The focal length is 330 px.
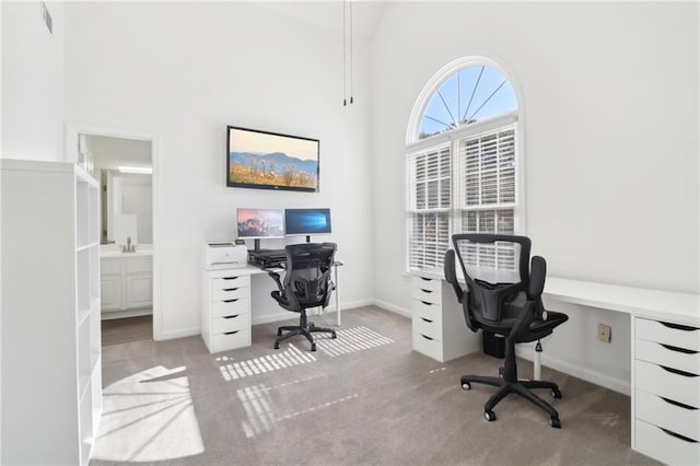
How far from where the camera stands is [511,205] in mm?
2945

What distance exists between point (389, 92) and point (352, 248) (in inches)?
86.5

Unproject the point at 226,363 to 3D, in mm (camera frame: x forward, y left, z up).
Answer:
(2814, 1065, -1131)

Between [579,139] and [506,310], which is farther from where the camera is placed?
[579,139]

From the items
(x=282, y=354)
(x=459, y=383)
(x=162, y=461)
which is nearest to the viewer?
(x=162, y=461)

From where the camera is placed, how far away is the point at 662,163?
6.81 ft

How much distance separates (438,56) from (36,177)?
372 centimetres

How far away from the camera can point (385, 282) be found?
15.0ft

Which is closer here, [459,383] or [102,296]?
[459,383]

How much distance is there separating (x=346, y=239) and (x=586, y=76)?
3048 mm

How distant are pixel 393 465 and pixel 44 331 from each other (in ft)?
5.41

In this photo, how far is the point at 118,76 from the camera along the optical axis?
317 centimetres

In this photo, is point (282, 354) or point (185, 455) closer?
point (185, 455)

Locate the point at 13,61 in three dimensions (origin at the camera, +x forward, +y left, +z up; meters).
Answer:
(1.86, 1.92, 0.98)

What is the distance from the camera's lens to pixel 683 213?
6.56ft

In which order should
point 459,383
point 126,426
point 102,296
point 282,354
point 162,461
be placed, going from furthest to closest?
point 102,296
point 282,354
point 459,383
point 126,426
point 162,461

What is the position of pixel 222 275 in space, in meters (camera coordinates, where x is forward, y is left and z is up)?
(3.06, 1.20, -0.40)

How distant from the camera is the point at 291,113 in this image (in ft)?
13.5

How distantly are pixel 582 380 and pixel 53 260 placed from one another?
3.31m

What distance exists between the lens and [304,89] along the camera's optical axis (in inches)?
166

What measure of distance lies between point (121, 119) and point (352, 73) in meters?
2.92

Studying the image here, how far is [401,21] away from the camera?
164 inches

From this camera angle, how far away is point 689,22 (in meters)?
1.94
